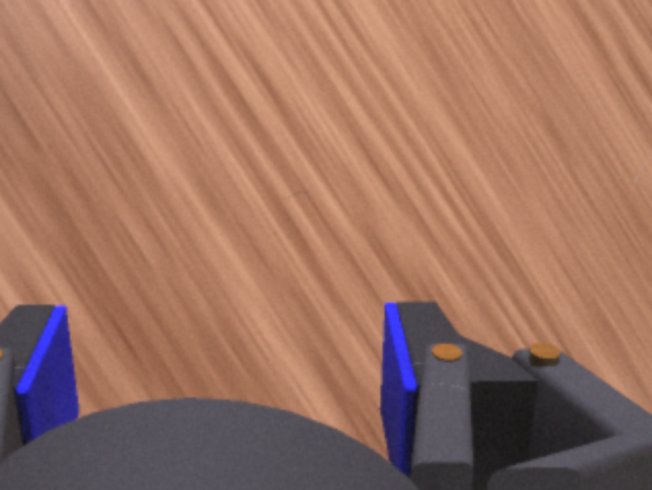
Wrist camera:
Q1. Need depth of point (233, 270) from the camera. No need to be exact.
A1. It's 0.29 meters away.

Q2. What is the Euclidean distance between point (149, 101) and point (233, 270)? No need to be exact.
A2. Estimated: 0.06 meters.

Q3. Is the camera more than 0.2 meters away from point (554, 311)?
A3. Yes

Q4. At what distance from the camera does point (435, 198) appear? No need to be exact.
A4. 0.32 meters.

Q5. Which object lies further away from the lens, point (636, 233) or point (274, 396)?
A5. Point (636, 233).

